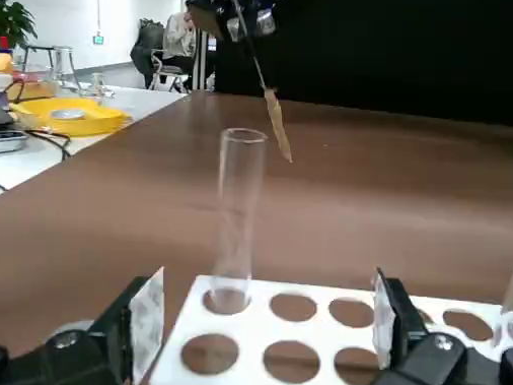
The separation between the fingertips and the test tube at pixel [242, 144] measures six centimetres.
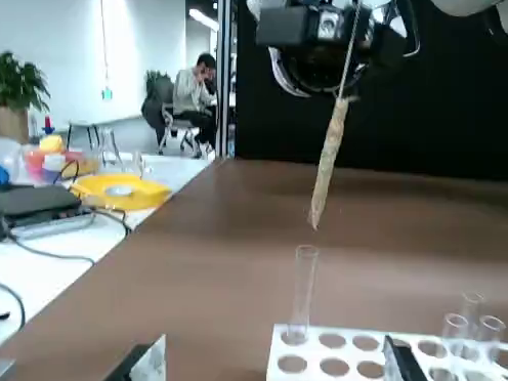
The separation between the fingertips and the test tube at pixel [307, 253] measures seventeen centimetres.
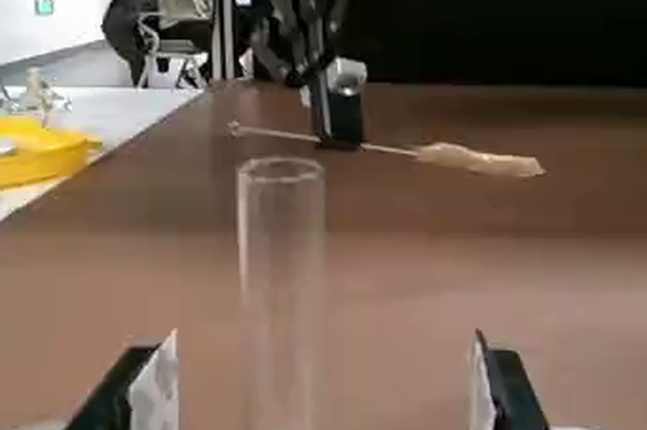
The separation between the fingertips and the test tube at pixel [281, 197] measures four centimetres.
